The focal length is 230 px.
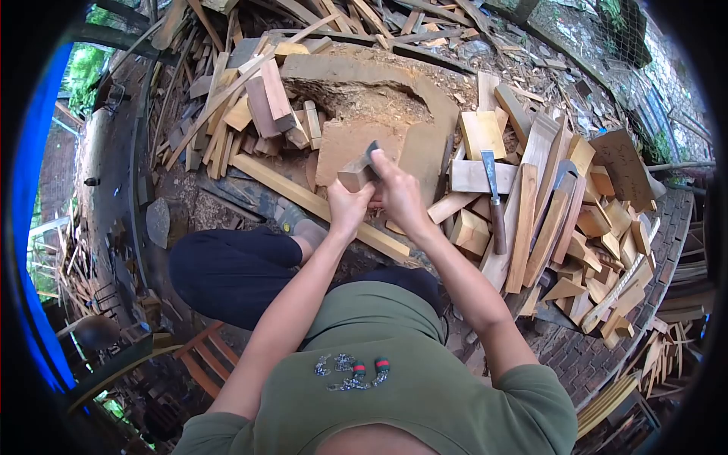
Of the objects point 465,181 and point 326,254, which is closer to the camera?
point 326,254

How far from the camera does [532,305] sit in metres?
0.617

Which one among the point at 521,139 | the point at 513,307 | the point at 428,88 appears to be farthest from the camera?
the point at 513,307

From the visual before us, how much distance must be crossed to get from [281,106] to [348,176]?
265 mm

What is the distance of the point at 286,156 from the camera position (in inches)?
25.76

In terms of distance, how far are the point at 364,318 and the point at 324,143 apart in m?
0.365

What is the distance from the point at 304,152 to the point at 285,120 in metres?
0.171

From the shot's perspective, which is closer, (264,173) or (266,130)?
(266,130)

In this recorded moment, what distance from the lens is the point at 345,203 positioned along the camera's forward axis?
0.375 m

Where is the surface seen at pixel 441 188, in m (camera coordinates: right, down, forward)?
(0.205, -0.110, 0.610)

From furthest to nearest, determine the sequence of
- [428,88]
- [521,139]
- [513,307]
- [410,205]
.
[513,307] > [521,139] > [428,88] > [410,205]

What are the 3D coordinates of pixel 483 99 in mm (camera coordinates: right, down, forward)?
(349, -384, 556)

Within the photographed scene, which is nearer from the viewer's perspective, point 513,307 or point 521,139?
point 521,139

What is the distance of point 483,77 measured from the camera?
54.3 centimetres

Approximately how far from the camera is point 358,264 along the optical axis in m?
1.329

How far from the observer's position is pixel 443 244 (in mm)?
339

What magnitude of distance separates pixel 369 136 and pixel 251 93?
0.327 m

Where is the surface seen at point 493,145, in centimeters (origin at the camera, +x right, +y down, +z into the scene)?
(34.6, -22.6, 54.0)

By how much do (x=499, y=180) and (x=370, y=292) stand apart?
43.0 centimetres

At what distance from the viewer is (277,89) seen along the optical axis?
0.462 m

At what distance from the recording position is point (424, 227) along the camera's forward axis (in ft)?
1.133

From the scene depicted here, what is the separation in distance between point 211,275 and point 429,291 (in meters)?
0.415

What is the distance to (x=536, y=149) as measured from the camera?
479 millimetres
